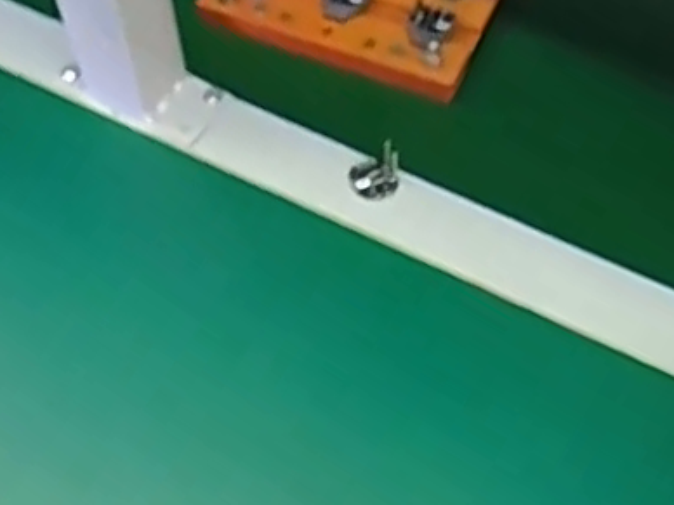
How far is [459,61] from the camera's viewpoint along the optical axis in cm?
55.2

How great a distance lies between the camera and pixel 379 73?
555 millimetres

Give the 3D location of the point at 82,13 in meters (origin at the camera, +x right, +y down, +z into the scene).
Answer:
(-0.120, -0.113, 0.501)

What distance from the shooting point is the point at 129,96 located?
1.756ft

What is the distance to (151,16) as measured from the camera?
1.637 feet

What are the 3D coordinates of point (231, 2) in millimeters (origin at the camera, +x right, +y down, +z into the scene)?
(-56, -134, 569)

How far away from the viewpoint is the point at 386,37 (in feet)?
1.836

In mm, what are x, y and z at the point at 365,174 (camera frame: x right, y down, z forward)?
(14, -38, 515)

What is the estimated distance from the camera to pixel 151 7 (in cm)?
49.6

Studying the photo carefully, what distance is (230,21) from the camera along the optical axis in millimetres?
563

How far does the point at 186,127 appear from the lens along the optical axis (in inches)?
21.07

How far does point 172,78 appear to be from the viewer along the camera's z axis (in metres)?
0.532
